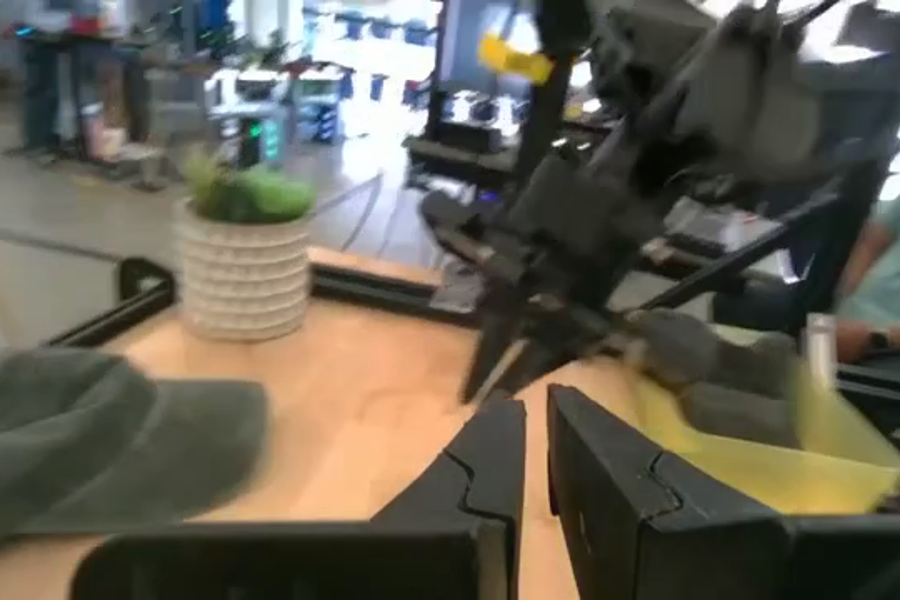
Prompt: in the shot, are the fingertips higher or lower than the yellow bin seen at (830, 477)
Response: The fingertips are higher in the shot.

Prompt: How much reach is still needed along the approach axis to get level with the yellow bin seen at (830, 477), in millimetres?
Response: That'd be 254 mm.

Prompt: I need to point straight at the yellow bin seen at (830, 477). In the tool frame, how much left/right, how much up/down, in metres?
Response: Go 0.264 m to the right and 0.216 m down.

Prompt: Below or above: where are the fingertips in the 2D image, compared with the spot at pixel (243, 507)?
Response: In the 2D image, the fingertips are above the spot at pixel (243, 507).

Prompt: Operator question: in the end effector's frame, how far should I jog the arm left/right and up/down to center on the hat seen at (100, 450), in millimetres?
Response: The sideways and vertical offset from the gripper's axis to the hat seen at (100, 450) is 250 mm to the left and 145 mm down.

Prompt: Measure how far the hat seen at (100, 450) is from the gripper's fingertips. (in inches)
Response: About 13.6 in straight-line.

